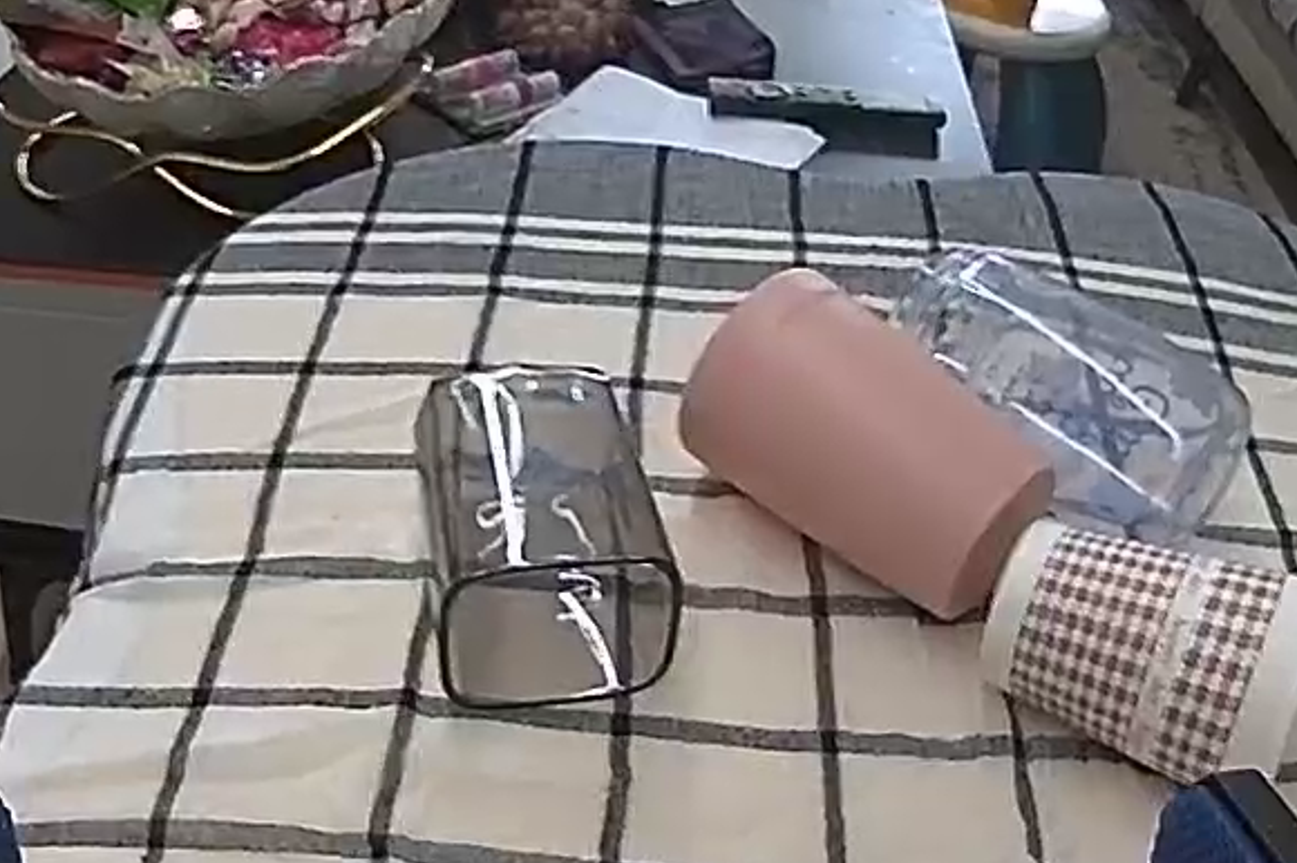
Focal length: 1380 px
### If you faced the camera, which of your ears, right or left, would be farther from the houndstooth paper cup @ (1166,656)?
right

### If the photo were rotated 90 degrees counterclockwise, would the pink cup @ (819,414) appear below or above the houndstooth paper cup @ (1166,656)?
below

